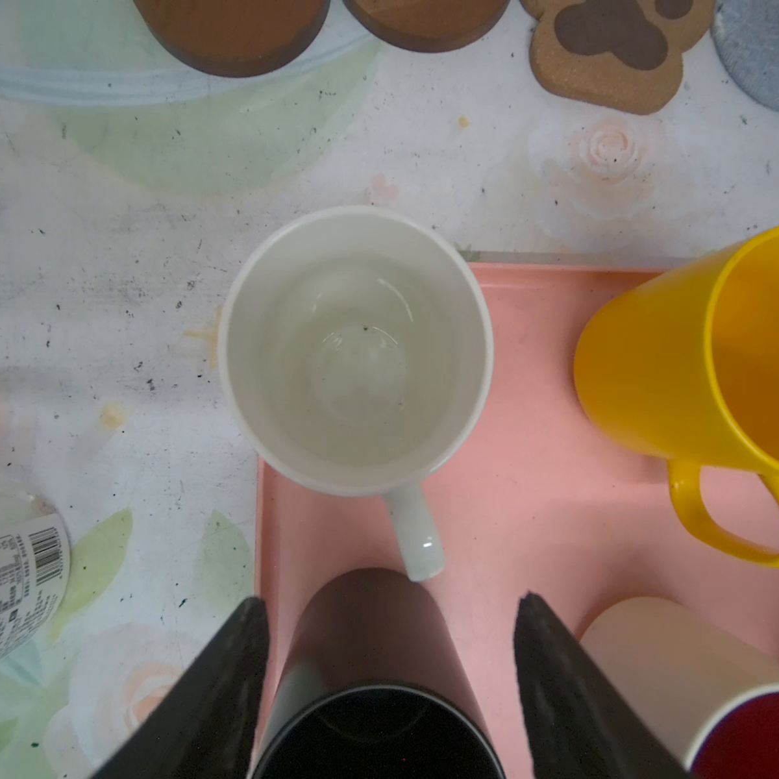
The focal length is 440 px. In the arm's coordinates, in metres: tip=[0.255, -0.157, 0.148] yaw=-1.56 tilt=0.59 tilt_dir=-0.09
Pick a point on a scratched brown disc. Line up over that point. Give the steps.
Scratched brown disc: at (225, 36)
Spot straight below the gripper: (371, 514)
Error right in the image ≈ -0.078 m
Error up in the image ≈ 0.237 m
Image right, in the arm's axes = (cos(yaw), sin(yaw)) = (cos(-1.56), sin(-1.56)) = (0.011, -1.000)
Image up, in the arm's axes = (-sin(yaw), cos(yaw)) = (1.000, 0.011)
Move = error right × image right + error up × image up = -0.078 × (0.011, -1.000) + 0.237 × (1.000, 0.011) = (0.236, 0.081) m
New position = tip + move = (0.255, -0.157) + (0.236, 0.081) = (0.491, -0.076) m
Distance to move = √(0.236² + 0.081²) = 0.250 m
Lined up already (within 0.02 m)? 0.250 ≥ 0.02, so no
